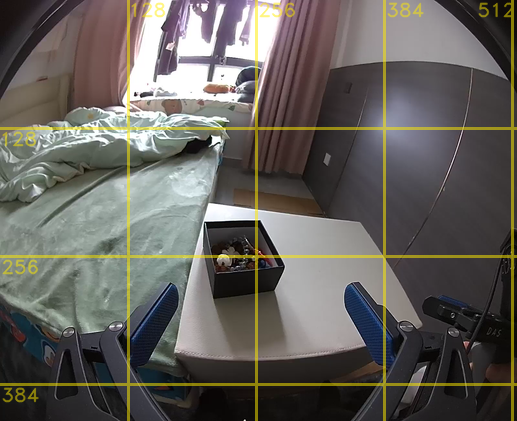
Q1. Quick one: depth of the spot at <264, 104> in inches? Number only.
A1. 55.6

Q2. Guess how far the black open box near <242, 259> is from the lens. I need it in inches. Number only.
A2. 11.9

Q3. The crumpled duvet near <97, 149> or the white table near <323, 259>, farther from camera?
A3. crumpled duvet

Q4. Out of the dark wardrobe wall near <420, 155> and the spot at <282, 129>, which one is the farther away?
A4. spot at <282, 129>

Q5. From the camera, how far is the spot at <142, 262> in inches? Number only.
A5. 11.5

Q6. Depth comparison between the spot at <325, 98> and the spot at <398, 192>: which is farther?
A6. spot at <325, 98>

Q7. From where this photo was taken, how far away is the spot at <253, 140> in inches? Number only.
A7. 63.4

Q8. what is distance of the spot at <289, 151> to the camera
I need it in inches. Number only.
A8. 67.4

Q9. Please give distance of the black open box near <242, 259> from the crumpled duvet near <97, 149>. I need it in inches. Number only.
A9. 26.9

